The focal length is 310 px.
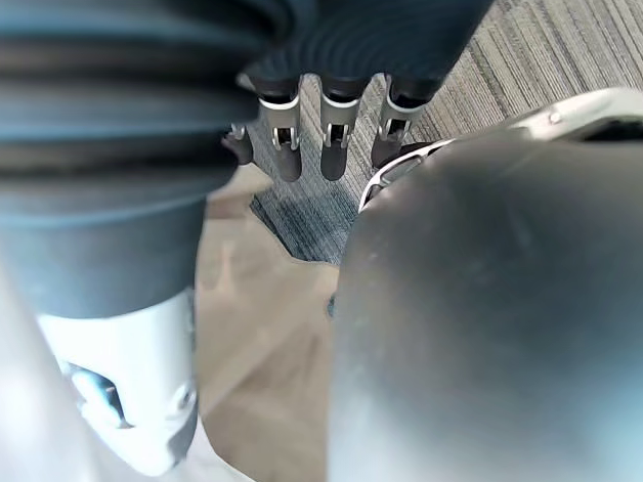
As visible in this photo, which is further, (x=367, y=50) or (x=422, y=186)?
(x=422, y=186)

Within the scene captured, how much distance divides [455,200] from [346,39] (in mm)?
56

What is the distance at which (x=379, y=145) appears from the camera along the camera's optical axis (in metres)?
0.166

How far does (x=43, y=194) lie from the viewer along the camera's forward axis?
4.1cm

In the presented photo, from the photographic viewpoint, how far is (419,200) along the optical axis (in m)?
0.104

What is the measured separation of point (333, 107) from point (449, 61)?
68mm

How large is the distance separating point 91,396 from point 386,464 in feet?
0.202

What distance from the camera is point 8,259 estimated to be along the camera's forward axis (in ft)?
0.159

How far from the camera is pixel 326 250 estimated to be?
22.52 inches

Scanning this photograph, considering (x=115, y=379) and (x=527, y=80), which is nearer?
(x=115, y=379)

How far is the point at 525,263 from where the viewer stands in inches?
2.87

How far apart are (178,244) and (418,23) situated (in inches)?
2.59

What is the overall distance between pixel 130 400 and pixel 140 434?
0.011 metres

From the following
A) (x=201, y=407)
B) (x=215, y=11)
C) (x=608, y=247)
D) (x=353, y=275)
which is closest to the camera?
(x=215, y=11)

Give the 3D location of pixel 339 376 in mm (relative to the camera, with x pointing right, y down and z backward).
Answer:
(5, 36, -82)

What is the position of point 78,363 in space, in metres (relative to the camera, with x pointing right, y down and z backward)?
(-0.047, 0.024, -0.057)

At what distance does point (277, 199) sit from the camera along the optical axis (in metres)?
0.565

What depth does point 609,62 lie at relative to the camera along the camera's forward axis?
49.1cm

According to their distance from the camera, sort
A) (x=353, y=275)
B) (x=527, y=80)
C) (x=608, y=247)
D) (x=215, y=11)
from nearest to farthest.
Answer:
(x=215, y=11)
(x=608, y=247)
(x=353, y=275)
(x=527, y=80)

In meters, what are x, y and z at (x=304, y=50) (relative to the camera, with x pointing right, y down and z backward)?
(-0.004, -0.040, -0.066)

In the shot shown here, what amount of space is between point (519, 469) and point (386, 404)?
27 millimetres

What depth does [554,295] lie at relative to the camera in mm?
64
